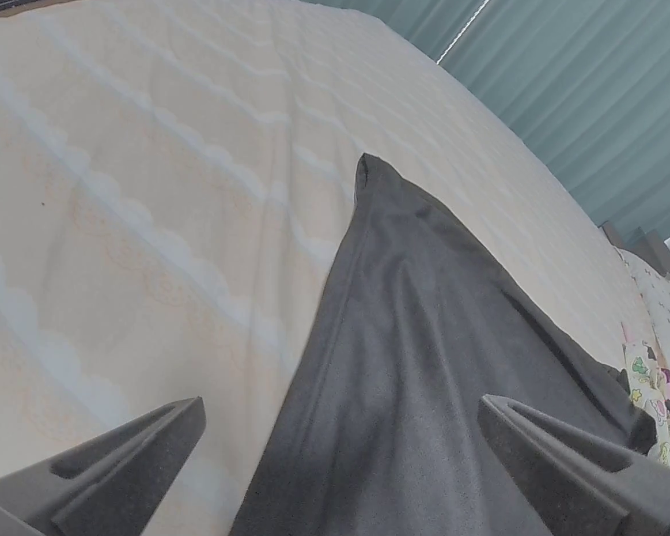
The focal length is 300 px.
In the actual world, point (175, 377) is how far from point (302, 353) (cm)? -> Approximately 6.6 centimetres.
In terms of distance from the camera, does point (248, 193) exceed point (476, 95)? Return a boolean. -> False
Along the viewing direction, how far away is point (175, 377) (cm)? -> Approximately 12.1 centimetres.
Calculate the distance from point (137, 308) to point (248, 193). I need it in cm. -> Approximately 10.4 centimetres.
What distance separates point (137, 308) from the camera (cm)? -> Approximately 12.7 centimetres.
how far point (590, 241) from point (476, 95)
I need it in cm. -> Approximately 88.8 centimetres.
